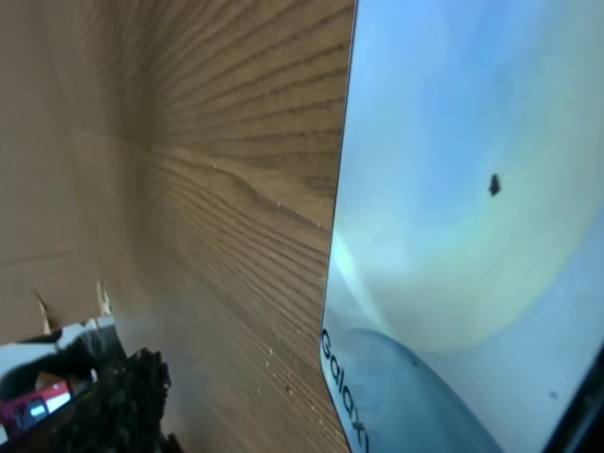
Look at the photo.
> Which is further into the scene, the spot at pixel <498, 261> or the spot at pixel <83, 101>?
the spot at pixel <83, 101>
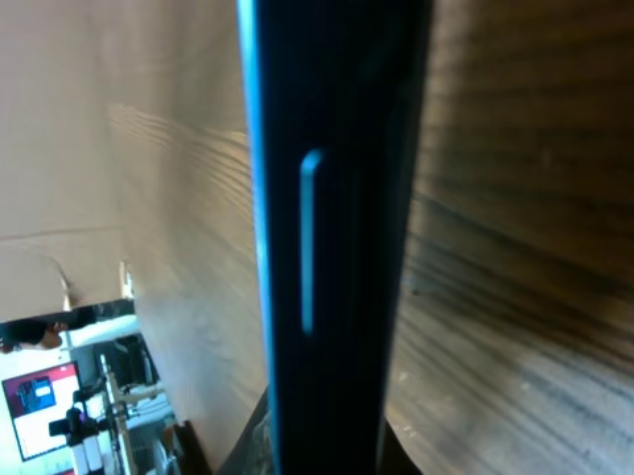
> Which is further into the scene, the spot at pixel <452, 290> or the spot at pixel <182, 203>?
the spot at pixel <182, 203>
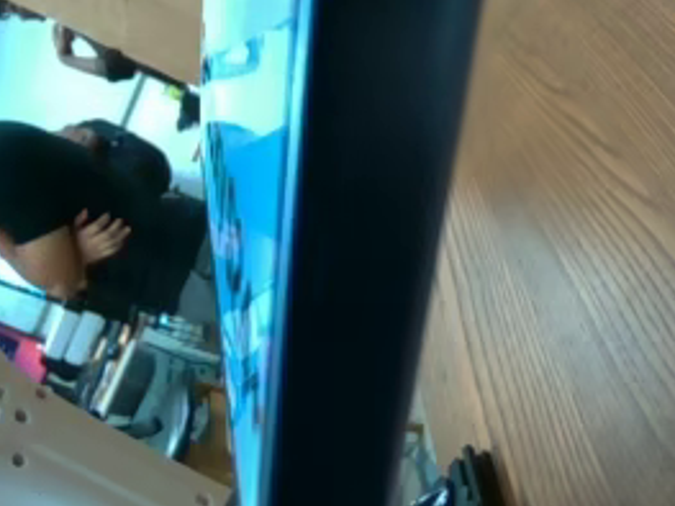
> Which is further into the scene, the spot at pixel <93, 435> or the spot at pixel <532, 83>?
the spot at pixel <532, 83>
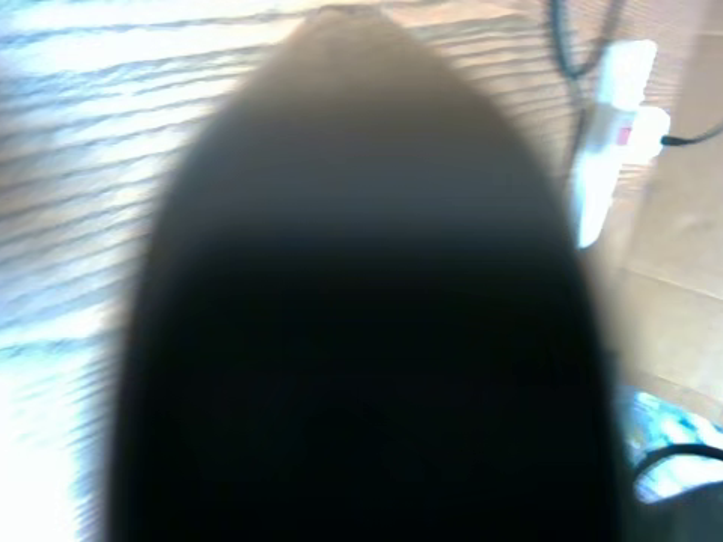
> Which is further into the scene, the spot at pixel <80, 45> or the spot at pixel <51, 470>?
the spot at pixel <51, 470>
